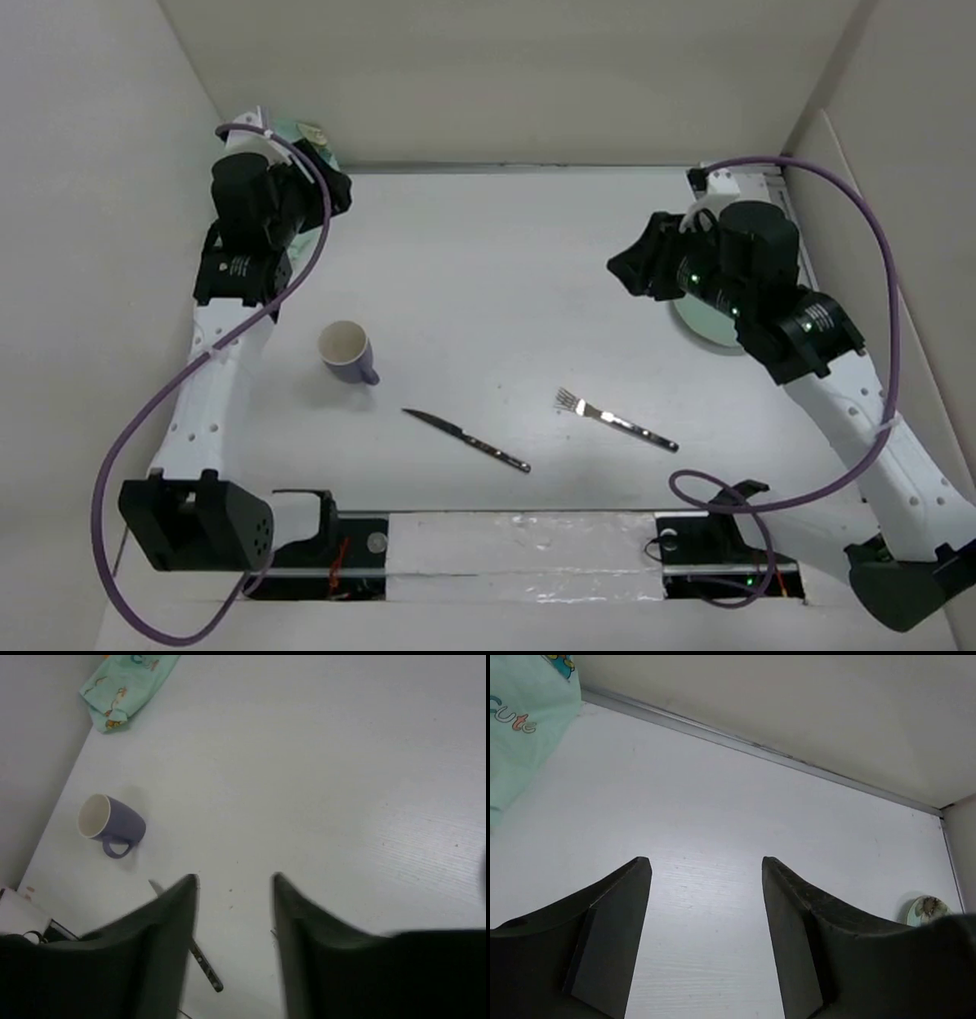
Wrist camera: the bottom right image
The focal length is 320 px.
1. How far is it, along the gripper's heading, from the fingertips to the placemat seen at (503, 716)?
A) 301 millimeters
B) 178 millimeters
A)
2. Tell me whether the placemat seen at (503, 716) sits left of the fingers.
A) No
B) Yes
B)
